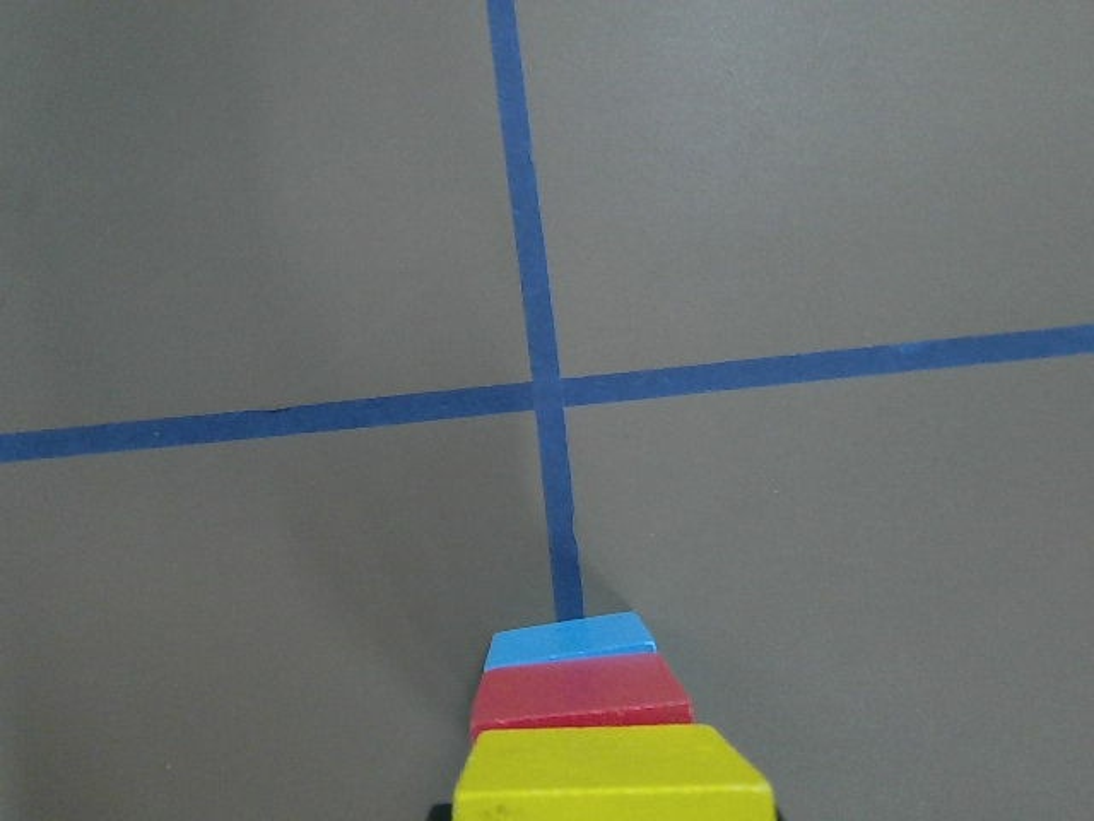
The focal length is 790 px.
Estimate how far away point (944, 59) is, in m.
0.280
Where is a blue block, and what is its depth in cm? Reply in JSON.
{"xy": [617, 633], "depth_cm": 24.1}
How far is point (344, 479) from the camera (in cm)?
27.5
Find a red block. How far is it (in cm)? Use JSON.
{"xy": [609, 691], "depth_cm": 19.5}
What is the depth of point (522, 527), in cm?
27.4
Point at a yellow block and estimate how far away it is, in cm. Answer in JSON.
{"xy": [670, 770], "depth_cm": 14.0}
